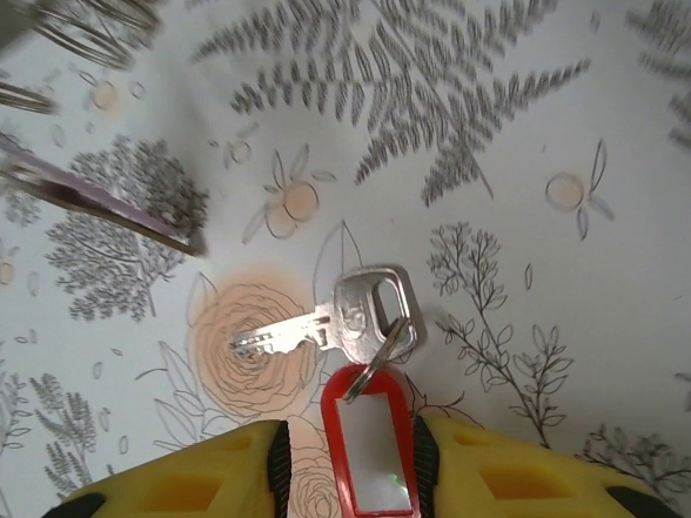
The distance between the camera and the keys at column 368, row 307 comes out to 11.9 centimeters.
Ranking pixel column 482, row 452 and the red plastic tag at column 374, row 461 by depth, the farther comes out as the red plastic tag at column 374, row 461.
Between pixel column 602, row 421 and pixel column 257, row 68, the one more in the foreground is pixel column 602, row 421.
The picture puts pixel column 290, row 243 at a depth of 12.7 centimeters.
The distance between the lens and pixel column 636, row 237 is 10.2 centimeters.
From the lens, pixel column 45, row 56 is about 16.1 centimeters away.
